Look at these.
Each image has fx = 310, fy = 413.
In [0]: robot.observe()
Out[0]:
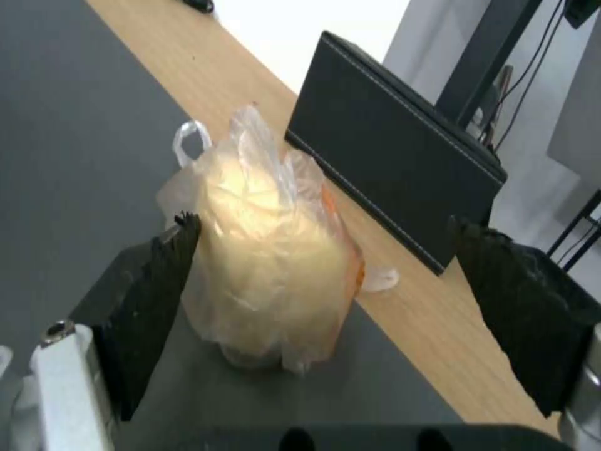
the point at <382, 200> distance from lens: 31.4cm.
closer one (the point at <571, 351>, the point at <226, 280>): The point at <571, 351>.
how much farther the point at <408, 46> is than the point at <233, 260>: 36.7cm.
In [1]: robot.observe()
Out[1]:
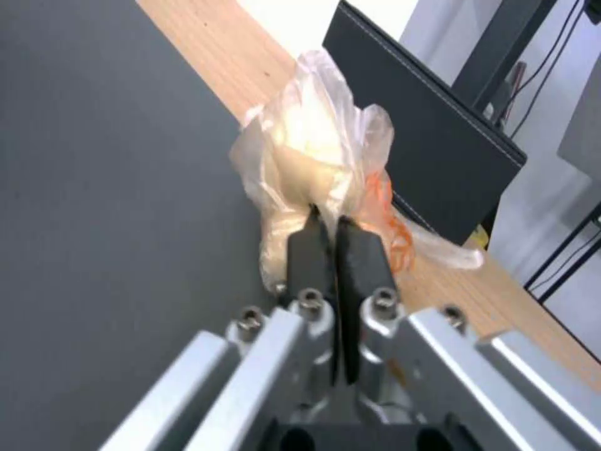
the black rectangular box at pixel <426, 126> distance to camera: 28.3cm.
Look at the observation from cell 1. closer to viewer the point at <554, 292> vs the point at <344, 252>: The point at <344, 252>.
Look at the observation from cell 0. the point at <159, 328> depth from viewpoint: 9.2cm.
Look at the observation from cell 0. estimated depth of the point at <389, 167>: 30.3cm.
